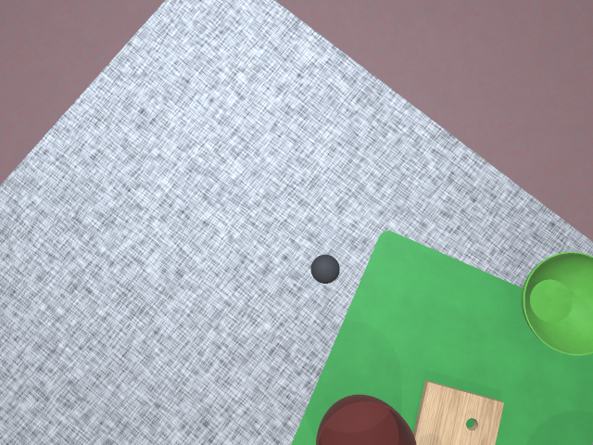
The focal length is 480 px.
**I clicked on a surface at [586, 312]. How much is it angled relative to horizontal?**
about 52 deg

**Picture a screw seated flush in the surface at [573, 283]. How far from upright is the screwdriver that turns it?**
about 49 deg

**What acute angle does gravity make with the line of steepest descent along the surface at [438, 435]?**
about 90 deg

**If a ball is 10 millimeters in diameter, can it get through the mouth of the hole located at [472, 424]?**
yep

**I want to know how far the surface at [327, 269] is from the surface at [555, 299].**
about 350 millimeters

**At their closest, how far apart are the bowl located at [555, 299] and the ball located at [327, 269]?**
about 255 millimeters

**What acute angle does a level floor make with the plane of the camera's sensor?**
about 7 deg

